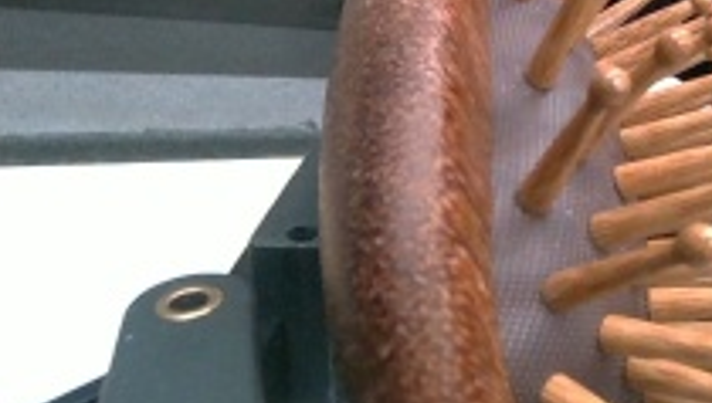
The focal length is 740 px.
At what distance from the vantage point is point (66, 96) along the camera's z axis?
1432 millimetres

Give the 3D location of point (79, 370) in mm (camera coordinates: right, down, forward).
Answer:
(-84, 52, 256)

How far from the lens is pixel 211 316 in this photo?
0.072 meters

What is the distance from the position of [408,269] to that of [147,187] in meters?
0.315

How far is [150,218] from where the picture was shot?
0.340 m

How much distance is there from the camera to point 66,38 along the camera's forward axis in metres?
1.580

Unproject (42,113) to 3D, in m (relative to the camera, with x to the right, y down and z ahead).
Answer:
(-0.527, -0.157, 1.378)

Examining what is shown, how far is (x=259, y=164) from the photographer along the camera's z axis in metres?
0.392

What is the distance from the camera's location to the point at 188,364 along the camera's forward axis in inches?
2.63

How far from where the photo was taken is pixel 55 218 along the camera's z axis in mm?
329

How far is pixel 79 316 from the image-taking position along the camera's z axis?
27.7 cm

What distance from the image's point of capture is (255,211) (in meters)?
0.359

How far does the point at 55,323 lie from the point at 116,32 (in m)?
1.484

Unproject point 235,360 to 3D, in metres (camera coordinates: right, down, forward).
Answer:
(-0.010, 0.013, 0.066)
